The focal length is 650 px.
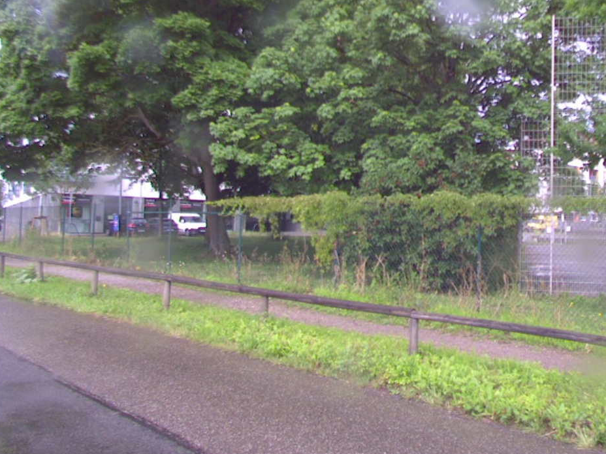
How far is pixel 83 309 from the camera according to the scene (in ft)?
36.0

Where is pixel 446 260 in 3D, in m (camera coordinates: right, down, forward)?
(2.95, 0.68, 13.03)

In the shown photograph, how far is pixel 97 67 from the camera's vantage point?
57.7 ft

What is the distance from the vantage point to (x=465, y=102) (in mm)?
14617

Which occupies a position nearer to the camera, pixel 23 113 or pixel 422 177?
pixel 422 177

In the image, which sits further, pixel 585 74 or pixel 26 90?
pixel 26 90

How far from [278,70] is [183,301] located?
6.27 metres

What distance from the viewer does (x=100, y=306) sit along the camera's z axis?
35.7ft

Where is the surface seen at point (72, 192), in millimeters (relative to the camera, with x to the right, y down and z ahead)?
(-17614, -2712, 55391)

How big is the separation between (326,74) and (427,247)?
4.58 m

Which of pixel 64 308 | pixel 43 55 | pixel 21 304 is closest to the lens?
pixel 64 308

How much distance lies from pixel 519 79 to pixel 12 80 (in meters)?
16.1

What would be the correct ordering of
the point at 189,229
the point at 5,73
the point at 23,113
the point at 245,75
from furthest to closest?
the point at 189,229 > the point at 5,73 > the point at 23,113 > the point at 245,75

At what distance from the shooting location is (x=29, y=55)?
19.2 meters

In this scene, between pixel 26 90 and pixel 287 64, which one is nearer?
pixel 287 64

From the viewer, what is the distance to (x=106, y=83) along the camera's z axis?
18.0 m

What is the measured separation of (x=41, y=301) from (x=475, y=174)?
8.37 m

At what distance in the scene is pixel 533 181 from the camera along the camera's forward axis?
13.2 meters

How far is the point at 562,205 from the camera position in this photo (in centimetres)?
795

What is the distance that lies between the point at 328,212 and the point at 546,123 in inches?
220

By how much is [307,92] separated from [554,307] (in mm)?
8603

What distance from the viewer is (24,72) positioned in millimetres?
19461

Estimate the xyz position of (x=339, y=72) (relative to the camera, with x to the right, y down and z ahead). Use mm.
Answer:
(910, -3574, 15413)
